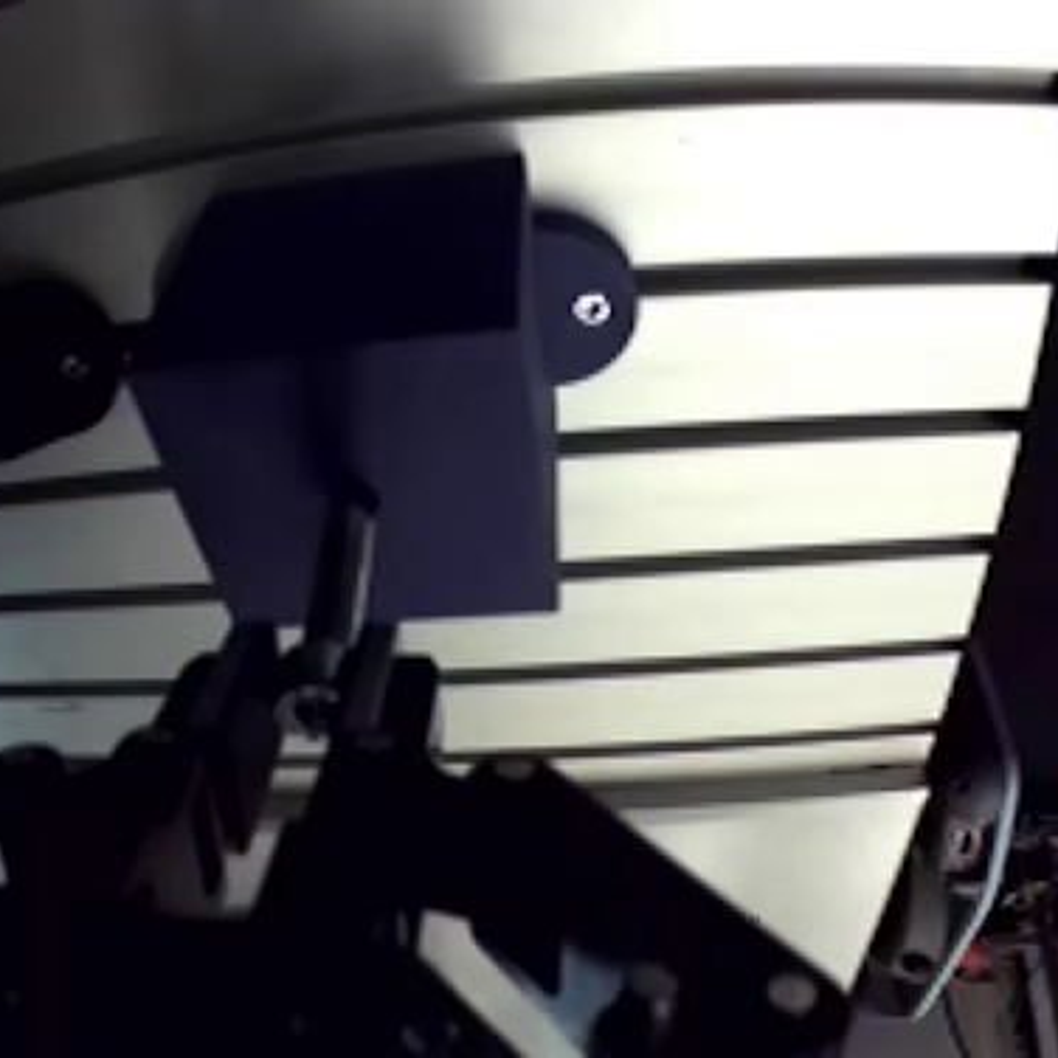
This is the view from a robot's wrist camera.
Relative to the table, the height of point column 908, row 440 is 0.000m.
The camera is 0.223m above the table.
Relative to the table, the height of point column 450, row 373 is 0.070m.
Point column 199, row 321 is 0.056m above the table.
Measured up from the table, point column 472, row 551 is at 0.070m.
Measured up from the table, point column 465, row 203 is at 0.022m.
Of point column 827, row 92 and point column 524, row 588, point column 524, row 588 is higher.
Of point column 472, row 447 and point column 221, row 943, point column 472, row 447 is lower.
